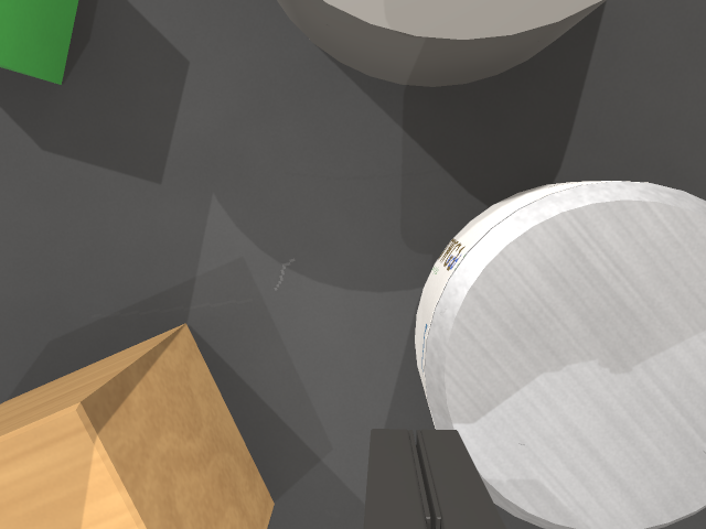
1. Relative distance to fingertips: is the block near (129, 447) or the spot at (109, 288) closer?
closer: the block near (129, 447)
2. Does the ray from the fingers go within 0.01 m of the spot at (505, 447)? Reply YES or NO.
NO
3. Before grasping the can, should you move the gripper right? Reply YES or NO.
YES
